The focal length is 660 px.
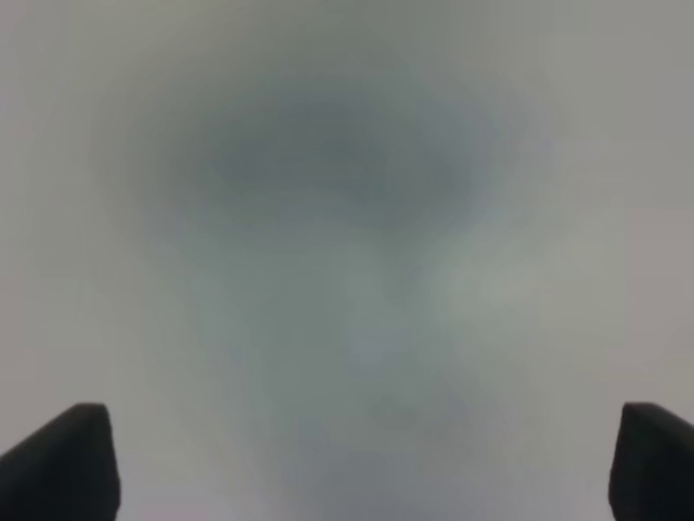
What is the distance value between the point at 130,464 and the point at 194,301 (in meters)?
0.081

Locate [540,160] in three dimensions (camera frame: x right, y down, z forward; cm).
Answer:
(7.5, -3.7, 25.5)

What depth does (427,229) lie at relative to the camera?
0.264m

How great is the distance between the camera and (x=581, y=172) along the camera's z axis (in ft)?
0.836

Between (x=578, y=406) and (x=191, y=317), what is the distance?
0.165 m

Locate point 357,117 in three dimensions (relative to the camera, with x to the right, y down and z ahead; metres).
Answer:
(0.004, -0.054, 0.257)

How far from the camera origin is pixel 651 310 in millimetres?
264

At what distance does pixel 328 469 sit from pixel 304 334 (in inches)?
2.41

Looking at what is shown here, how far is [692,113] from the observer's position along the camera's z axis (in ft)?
0.812

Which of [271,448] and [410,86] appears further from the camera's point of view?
[271,448]

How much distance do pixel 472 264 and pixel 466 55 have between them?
0.263 ft

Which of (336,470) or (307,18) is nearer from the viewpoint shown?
(307,18)

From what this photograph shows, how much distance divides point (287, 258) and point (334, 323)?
33mm

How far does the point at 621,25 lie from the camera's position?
0.243 meters

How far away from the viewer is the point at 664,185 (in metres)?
0.254

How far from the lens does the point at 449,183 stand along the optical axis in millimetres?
259

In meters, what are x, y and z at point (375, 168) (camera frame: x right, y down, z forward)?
(0.012, -0.035, 0.260)

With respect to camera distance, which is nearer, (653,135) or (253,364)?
(653,135)

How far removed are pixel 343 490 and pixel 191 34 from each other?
0.199 m

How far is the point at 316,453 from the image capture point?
0.286 meters

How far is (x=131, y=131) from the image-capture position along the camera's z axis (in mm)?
266
